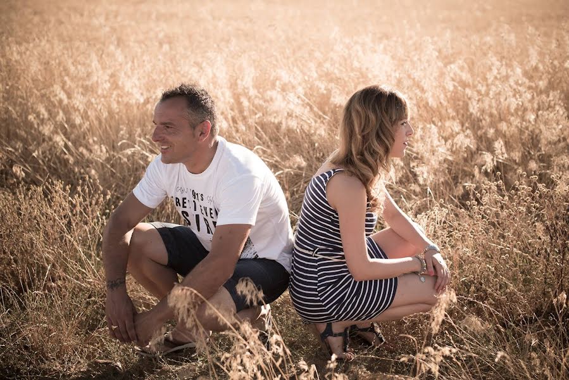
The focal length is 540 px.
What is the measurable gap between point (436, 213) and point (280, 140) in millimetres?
2228

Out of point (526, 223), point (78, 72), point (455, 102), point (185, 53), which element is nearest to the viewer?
point (526, 223)

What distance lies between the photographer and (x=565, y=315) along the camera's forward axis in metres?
2.93

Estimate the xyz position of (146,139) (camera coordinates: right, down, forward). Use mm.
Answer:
(-1345, -497, 5242)

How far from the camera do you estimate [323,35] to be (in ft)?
31.5

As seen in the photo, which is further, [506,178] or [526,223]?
[506,178]

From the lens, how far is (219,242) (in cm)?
257

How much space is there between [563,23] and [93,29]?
9.93 m

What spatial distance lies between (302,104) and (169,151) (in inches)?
105

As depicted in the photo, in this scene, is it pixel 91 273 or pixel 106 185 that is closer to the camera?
pixel 91 273

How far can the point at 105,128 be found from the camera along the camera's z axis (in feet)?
17.8

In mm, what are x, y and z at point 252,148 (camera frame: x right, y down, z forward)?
(-294, -377, 4895)

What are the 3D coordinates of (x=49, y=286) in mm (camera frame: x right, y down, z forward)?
(-1534, 629, 3504)

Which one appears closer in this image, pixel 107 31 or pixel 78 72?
pixel 78 72

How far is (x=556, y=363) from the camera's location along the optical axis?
7.84ft

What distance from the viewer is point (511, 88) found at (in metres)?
4.99

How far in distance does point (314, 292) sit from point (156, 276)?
0.95m

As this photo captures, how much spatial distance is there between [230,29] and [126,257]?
969cm

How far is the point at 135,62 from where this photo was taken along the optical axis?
22.9 ft

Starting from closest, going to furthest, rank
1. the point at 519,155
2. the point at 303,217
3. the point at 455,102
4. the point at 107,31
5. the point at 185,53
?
the point at 303,217 < the point at 519,155 < the point at 455,102 < the point at 185,53 < the point at 107,31

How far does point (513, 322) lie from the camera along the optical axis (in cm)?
296

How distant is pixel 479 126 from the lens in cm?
504

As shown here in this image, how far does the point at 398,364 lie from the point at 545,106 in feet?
9.74
